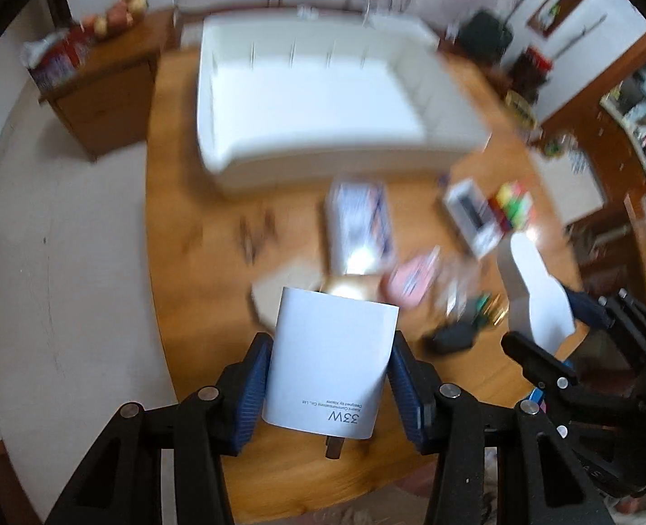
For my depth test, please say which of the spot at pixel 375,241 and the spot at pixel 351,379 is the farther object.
The spot at pixel 375,241

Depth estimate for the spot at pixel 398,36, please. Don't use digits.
Thirty-three centimetres

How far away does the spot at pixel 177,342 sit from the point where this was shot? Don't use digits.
Twenty-six centimetres

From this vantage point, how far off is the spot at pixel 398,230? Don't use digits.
Thirty-four centimetres

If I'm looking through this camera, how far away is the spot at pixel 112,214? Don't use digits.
Eighty-six centimetres

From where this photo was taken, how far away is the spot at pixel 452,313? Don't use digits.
Thirty-three centimetres

